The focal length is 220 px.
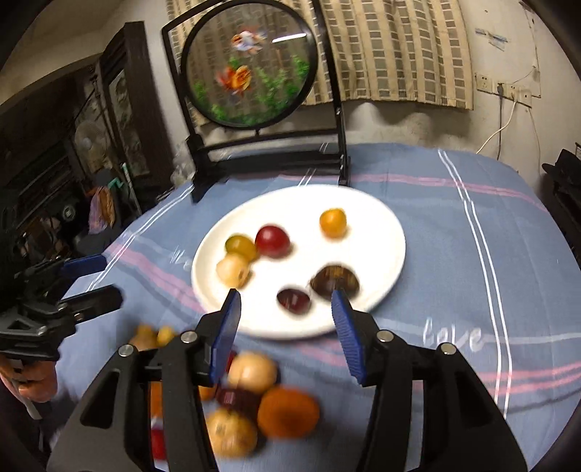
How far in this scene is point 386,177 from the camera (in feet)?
1.233

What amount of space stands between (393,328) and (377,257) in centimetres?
8.4

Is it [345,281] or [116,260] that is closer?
[345,281]

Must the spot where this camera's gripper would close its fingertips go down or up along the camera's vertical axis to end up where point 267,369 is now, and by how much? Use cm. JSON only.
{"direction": "down", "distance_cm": 7.2}

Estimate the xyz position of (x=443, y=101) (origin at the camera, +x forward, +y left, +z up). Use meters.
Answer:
(0.573, -0.590, 0.516)

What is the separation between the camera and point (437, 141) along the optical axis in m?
0.773

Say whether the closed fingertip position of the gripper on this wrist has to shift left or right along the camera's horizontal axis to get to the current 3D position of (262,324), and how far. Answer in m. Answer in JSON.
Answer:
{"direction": "left", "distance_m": 0.025}

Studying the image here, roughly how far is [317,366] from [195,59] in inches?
22.12

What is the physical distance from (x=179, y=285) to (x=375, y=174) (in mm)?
386

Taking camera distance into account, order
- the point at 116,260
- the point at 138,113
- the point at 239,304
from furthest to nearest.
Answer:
1. the point at 138,113
2. the point at 116,260
3. the point at 239,304

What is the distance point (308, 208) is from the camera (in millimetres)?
339

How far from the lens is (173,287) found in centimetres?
27.4

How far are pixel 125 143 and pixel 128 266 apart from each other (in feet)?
5.264

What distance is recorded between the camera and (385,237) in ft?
0.799

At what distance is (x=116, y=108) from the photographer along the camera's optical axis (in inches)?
44.43

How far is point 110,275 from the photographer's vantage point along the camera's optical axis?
323mm

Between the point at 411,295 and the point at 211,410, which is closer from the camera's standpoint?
the point at 211,410

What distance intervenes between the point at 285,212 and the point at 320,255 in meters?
0.106

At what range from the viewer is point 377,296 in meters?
0.173

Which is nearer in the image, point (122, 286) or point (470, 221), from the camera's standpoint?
point (470, 221)

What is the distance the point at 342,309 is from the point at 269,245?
164 mm

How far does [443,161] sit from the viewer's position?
1.225ft

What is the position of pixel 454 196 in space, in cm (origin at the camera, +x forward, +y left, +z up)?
(28.3, -27.1, 6.6)

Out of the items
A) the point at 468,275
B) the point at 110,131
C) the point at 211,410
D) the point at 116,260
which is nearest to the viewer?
the point at 211,410

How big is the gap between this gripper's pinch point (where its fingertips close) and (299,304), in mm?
69

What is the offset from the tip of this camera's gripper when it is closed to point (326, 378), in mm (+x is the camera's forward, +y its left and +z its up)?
(28, -32, -81)

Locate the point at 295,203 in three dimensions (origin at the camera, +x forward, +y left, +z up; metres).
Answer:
(0.348, -0.012, 0.053)
